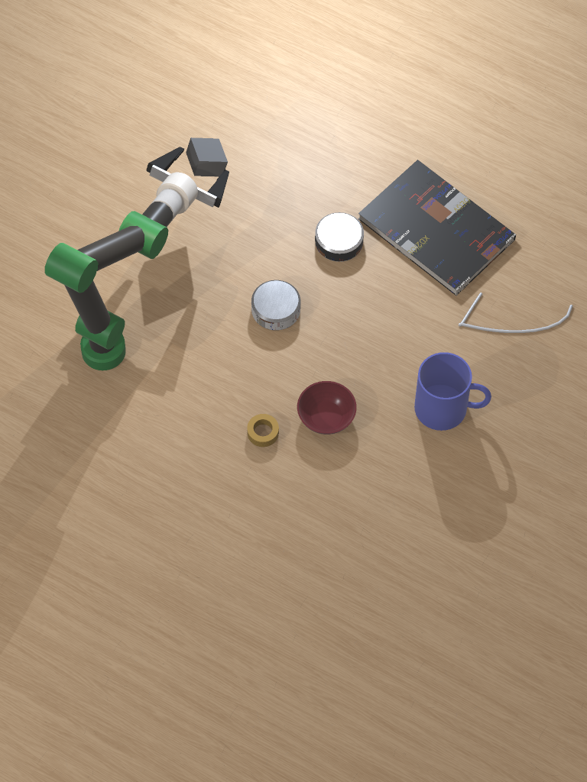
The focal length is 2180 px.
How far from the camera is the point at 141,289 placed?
3.789 m

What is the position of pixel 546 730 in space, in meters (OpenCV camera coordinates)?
(0.395, 0.532, 3.412)

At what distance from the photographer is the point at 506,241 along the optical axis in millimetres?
3818

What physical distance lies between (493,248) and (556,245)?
0.380 ft

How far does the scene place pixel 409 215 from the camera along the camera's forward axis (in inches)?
151.28

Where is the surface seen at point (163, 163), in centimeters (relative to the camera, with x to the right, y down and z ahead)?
(-22.0, -38.5, 367.6)

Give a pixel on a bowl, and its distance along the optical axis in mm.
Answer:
(326,407), 3677 mm

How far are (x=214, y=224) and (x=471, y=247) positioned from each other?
456 millimetres

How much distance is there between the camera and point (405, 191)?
386.7 centimetres

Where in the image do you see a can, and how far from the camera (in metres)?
(339,237), 3.801 metres

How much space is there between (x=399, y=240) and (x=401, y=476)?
45.2 cm

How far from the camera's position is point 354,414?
3.639 metres

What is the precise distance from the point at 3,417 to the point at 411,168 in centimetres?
85.6

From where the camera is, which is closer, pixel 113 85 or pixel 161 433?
pixel 161 433

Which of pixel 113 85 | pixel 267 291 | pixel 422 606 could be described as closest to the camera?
pixel 422 606

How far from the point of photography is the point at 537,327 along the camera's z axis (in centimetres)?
375.8

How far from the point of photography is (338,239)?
3.799 meters

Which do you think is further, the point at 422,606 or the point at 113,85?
the point at 113,85

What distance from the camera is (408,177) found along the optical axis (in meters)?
3.881
